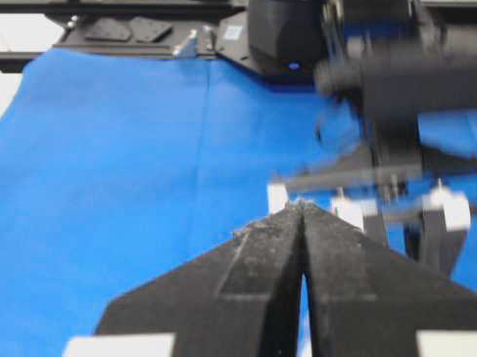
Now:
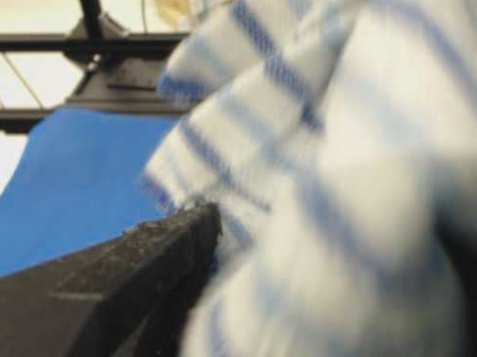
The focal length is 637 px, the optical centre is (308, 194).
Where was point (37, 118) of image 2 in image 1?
[28, 59]
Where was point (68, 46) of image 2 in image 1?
[50, 8]
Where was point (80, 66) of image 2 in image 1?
[61, 24]
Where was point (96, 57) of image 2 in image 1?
[74, 17]
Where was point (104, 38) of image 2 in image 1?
[81, 1]
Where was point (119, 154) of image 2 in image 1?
[103, 83]
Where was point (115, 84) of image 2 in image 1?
[92, 37]
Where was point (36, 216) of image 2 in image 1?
[37, 126]
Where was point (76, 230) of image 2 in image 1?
[72, 134]
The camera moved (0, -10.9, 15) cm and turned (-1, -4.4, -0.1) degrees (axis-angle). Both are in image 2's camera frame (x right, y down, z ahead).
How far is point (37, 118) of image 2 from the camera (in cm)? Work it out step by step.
In image 1: (28, 59)
Lens distortion: small
With the camera's turn undone = (28, 59) rotated by (1, 4.4, 0.1) degrees = (84, 51)
Disparity in y = 51 - 118 = -67 px
Pixels from centre = 51 - 194 = -143 px
Depth = (focal length · move down - pixels from centre · move ahead) / disparity = (637 · (-10.9) - (-143) · 15) / (-67) = (-6943.3 - (-2145)) / (-67) = -4798.3 / (-67) = 71.6 cm
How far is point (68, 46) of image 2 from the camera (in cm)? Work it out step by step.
In image 1: (50, 8)
Lens distortion: small
With the camera's turn undone = (50, 8) rotated by (1, 4.4, 0.1) degrees = (104, 1)
Disparity in y = 1 - 46 = -45 px
Pixels from centre = 1 - 194 = -193 px
Depth = (focal length · move down - pixels from centre · move ahead) / disparity = (637 · (-10.9) - (-193) · 15) / (-45) = (-6943.3 - (-2895)) / (-45) = -4048.3 / (-45) = 90.0 cm
